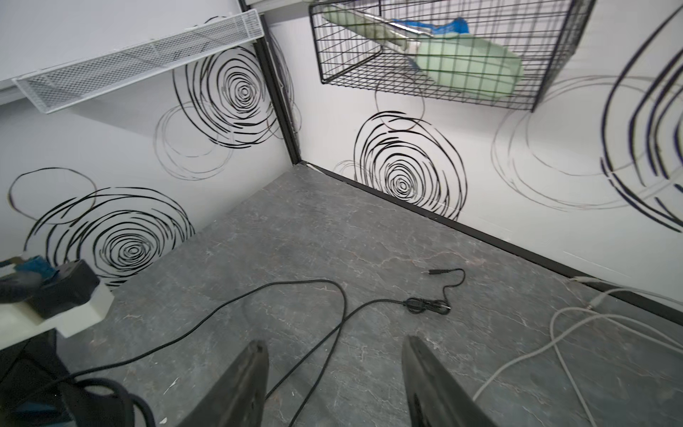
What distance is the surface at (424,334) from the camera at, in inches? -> 14.7 in.
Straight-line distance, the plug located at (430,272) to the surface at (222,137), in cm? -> 64.7 cm.
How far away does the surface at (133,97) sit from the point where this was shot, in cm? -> 54.0 cm.
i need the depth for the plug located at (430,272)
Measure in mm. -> 438 mm.
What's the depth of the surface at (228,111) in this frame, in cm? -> 68.8 cm.
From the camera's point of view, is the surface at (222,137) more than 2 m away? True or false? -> False.
